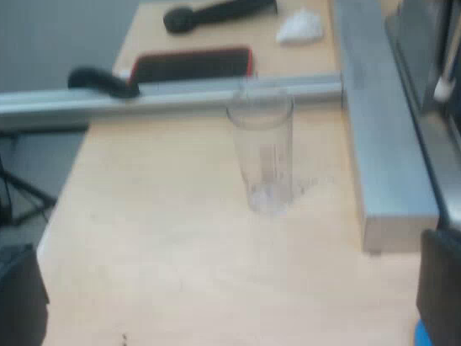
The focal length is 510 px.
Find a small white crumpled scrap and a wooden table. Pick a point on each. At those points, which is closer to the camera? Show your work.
Small white crumpled scrap: pixel (301, 26), depth ≈ 63.6 cm
Wooden table: pixel (156, 232), depth ≈ 46.0 cm
Depths: 46.0 < 63.6
Closer: wooden table
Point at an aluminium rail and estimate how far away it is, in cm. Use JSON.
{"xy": [148, 101], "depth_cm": 56.3}
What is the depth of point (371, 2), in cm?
59.8
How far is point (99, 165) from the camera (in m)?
0.535
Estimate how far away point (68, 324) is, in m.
0.406
